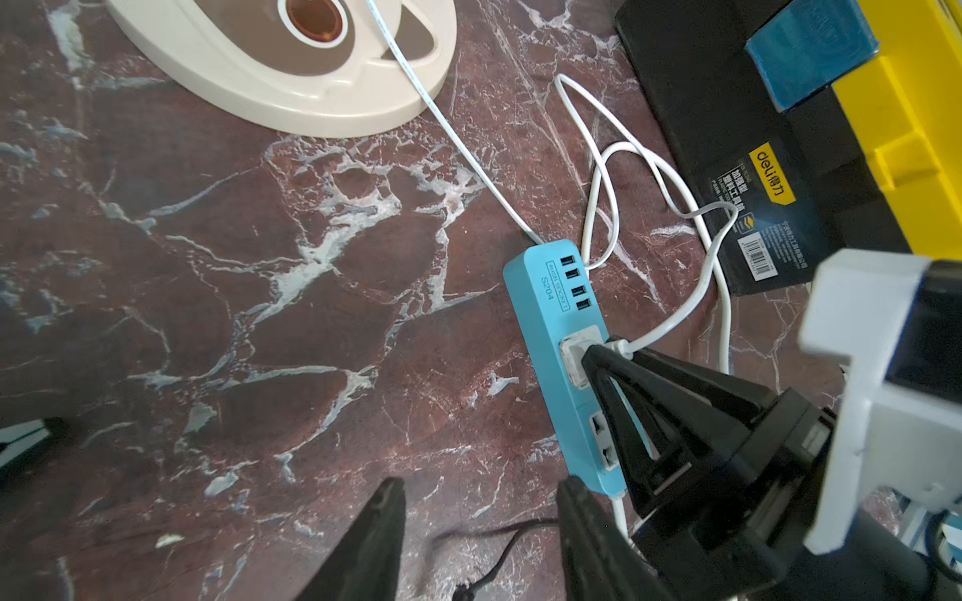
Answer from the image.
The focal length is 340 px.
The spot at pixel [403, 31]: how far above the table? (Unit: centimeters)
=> Approx. 2.3 cm
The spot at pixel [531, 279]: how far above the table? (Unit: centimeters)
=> Approx. 3.0 cm
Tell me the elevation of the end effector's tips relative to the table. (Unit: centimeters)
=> Approx. 11.5 cm
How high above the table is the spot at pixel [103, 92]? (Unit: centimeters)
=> Approx. 0.0 cm
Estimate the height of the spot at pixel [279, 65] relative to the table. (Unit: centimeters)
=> Approx. 2.6 cm
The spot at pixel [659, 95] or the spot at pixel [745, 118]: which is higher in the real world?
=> The spot at pixel [745, 118]
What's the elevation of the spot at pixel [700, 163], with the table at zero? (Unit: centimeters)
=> Approx. 2.7 cm
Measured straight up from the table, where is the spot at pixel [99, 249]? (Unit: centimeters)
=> Approx. 0.0 cm
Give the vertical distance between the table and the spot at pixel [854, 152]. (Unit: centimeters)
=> Approx. 12.8 cm
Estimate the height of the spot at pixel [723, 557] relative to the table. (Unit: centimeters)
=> Approx. 12.3 cm
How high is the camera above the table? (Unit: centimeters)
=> Approx. 21.2 cm
